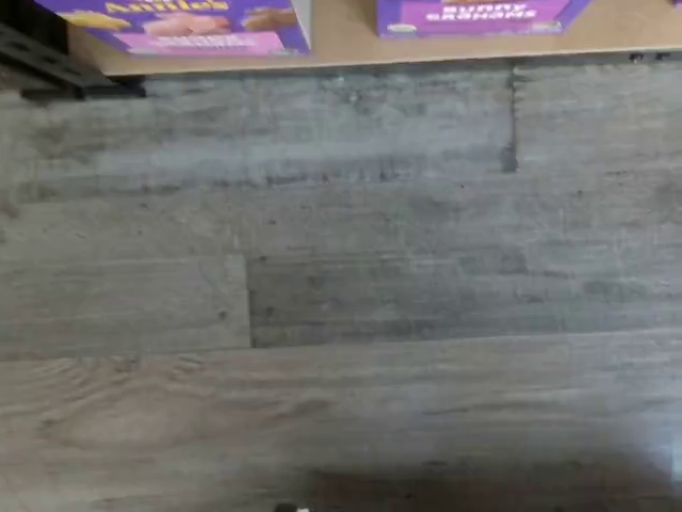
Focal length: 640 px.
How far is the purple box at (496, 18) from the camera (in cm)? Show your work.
True span ≈ 13.5 cm
Opposite edges: (377, 18), (574, 18)
Span in the image = 574 - 377 = 197 px
Distance = focal length · true span / span in the image = 640 · 13.5 / 197 = 43.9 cm
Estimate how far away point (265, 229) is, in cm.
57.1
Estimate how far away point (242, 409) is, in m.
0.582
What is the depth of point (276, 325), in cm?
57.5
